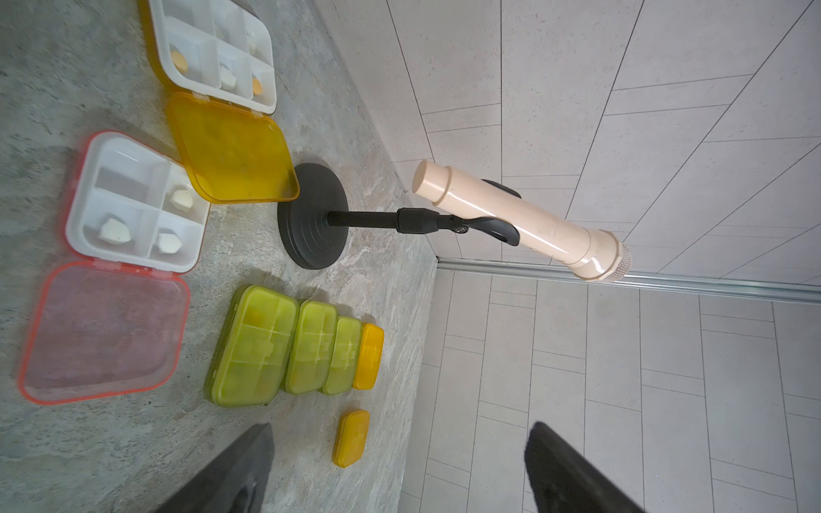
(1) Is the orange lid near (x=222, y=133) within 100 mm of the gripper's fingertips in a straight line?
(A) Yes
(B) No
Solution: B
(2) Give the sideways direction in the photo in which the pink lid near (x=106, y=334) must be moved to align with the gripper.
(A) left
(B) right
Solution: B
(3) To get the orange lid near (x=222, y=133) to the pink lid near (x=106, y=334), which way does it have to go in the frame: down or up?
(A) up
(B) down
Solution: B
